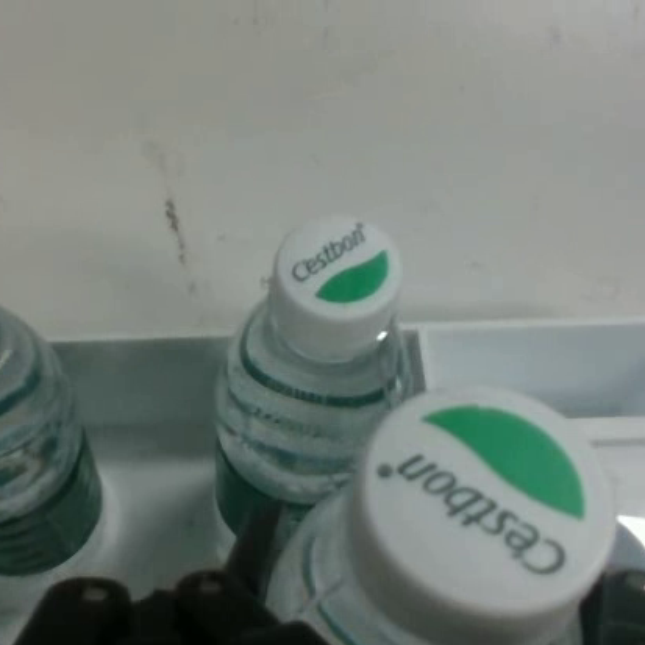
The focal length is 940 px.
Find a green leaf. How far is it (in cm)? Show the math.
Position in the image: (514, 445)
Endpoints: (459, 406), (583, 501)
Apparent size = sqrt((583 - 459)^2 + (501 - 406)^2) = 156 px
Real size: about 2.1 cm
Depth = focal length * real size / apparent size = 940 * 2.1 / 156 = 12.7 cm
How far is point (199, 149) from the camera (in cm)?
49.3
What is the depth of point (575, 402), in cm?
40.3
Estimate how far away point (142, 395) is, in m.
0.39
